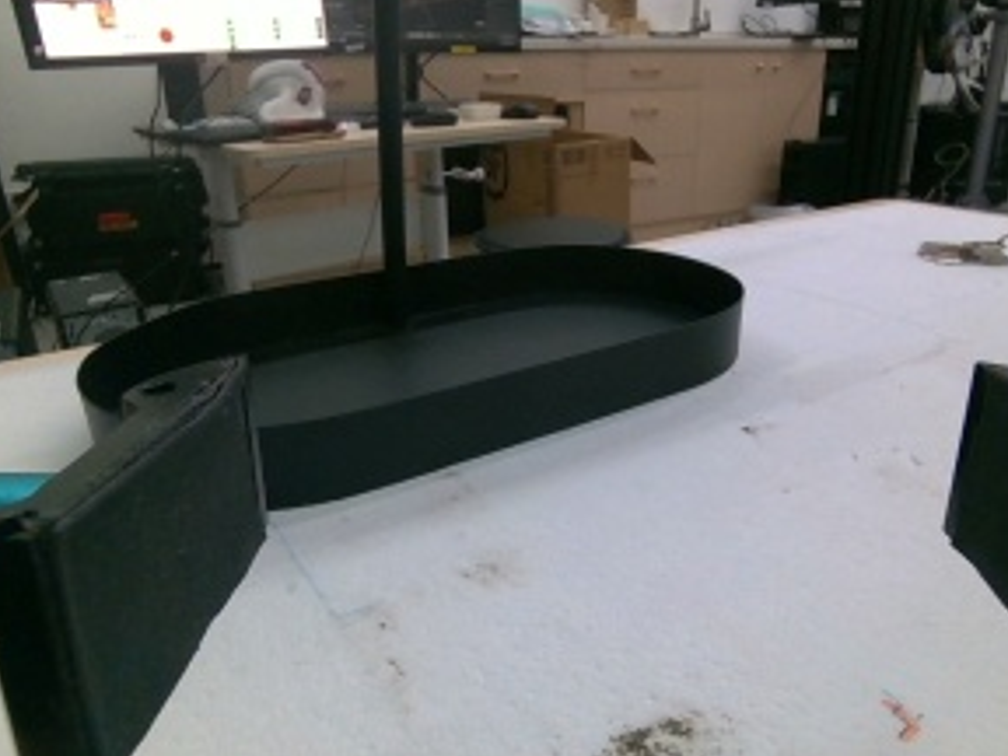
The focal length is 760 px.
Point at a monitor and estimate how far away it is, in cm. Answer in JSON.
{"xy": [103, 12], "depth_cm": 141.2}
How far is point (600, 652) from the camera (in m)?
0.185
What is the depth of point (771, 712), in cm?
16.7
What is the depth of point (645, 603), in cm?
20.1
